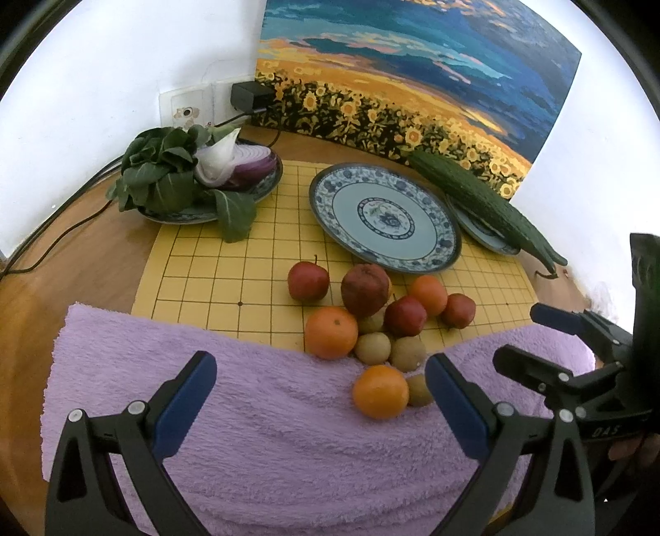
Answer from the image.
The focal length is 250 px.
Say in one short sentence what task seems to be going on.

The robot seems to be about to sort the fruit, perhaps onto the empty plate.

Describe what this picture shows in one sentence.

Black robot grippers reach over a purple towel and a yellow grid board holding a pile of fruit, a patterned plate and vegetables, with a colourful painting leaning against the wall behind.

Camera distance of the purple towel at pixel (264, 429)?

Around 128 mm

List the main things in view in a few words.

Fruit, plates, leafy greens, cut onion, long green vegetable, towel, grid board, painting, wall socket, grippers

depth of point (245, 242)

Around 216 mm

